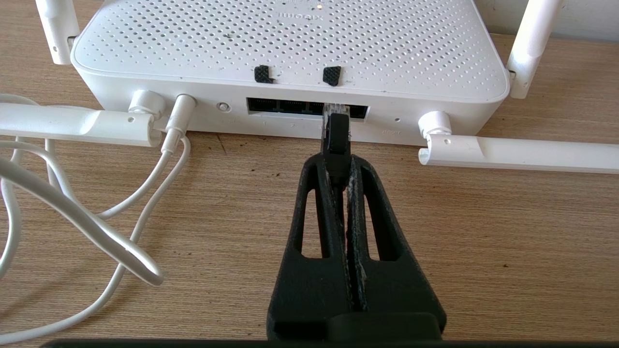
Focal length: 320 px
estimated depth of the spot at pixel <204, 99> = 149 millimeters.
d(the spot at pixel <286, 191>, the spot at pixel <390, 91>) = 69 millimeters.
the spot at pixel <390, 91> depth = 145 millimeters.
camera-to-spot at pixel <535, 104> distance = 200 millimeters.
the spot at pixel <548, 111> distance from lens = 197 millimeters.
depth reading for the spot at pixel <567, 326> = 128 millimeters.
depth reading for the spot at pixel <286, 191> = 154 millimeters.
